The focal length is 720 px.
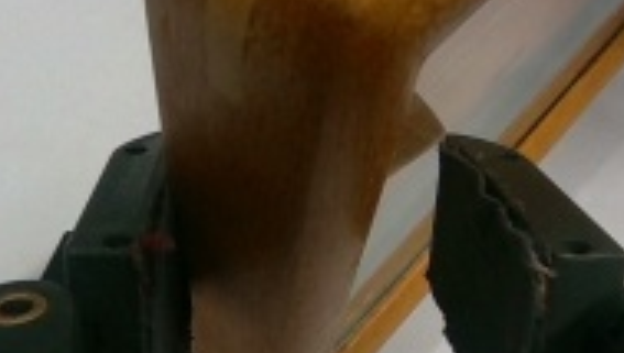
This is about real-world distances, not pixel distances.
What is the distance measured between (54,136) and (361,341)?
9.8 centimetres

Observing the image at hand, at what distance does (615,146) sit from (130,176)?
0.572ft

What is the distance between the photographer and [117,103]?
0.199 meters

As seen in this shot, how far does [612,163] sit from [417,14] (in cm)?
18.0

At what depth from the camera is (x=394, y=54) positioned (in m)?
0.056

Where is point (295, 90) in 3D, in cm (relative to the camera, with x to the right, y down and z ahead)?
(-0.1, -0.7, 6.1)

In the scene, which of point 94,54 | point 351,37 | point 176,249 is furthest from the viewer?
point 94,54

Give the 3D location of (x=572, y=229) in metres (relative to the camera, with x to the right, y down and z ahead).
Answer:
(0.026, 0.005, 0.076)

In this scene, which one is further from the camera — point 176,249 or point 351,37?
point 176,249

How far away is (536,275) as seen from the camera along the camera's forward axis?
0.235ft

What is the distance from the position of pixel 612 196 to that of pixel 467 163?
0.453ft

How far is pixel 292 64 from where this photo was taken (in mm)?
59

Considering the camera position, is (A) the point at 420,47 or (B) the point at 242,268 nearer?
(A) the point at 420,47

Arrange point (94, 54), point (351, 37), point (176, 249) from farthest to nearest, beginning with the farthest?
1. point (94, 54)
2. point (176, 249)
3. point (351, 37)

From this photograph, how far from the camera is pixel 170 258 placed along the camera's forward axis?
3.27 inches

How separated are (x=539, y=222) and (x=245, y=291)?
3.6cm

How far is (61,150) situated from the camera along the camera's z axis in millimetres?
186

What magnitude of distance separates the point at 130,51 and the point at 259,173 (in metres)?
0.153

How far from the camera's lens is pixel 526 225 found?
0.076 metres

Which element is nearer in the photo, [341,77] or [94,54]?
[341,77]

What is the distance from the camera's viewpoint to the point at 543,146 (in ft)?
0.668

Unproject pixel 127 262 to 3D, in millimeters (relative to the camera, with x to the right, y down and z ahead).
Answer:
(-19, 9, 72)

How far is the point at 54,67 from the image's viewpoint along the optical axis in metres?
0.203
